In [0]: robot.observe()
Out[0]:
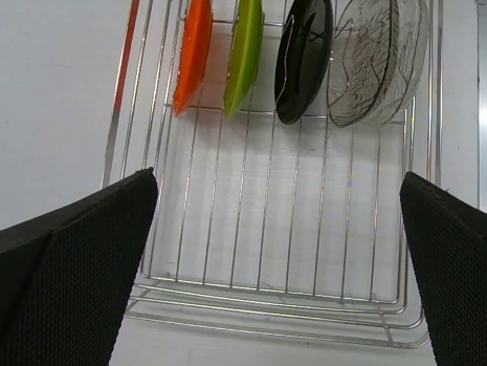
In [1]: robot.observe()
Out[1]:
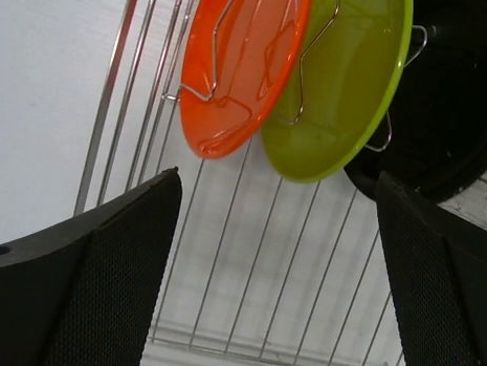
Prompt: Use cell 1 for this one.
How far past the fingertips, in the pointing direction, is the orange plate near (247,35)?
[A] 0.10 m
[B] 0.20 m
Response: A

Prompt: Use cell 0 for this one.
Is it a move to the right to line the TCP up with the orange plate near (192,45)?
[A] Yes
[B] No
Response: B

